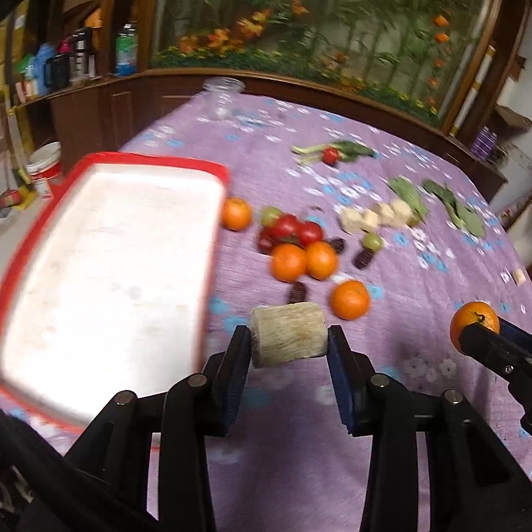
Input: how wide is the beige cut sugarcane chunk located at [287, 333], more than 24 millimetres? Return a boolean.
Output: True
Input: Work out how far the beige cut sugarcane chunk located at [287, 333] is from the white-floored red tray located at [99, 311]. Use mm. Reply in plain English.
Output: Roughly 167 millimetres.
